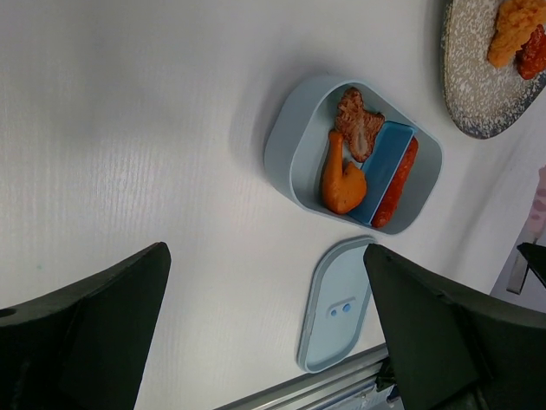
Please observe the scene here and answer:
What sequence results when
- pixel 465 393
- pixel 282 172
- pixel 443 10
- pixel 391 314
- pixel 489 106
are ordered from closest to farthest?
1. pixel 465 393
2. pixel 391 314
3. pixel 282 172
4. pixel 443 10
5. pixel 489 106

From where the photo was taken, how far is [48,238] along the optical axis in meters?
0.203

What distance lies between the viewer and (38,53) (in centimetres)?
16.7

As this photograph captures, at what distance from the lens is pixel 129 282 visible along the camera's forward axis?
0.105 metres

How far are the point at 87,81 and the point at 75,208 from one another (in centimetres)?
7.6

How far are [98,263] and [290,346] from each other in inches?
9.67

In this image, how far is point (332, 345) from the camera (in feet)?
1.428

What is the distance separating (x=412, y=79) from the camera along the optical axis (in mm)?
322

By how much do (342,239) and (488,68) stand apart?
0.251 m

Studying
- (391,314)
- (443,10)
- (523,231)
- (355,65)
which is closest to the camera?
(391,314)

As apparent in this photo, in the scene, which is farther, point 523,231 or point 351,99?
point 523,231

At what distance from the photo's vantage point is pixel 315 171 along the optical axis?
0.967 ft

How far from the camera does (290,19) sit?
23.2cm

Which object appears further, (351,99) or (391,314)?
(351,99)

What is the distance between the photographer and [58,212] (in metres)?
0.201

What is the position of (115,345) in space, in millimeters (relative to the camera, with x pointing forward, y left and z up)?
(95, 45, -40)

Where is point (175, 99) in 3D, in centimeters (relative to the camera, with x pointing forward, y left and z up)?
(21.2, 6.1, 6.6)

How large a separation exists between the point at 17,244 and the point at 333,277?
0.943 feet

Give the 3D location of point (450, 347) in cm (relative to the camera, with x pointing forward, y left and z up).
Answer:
(8.1, -4.3, -3.5)

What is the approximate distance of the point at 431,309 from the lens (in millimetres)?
90

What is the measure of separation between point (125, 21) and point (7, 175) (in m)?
0.105

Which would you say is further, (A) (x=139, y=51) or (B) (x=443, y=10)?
(B) (x=443, y=10)
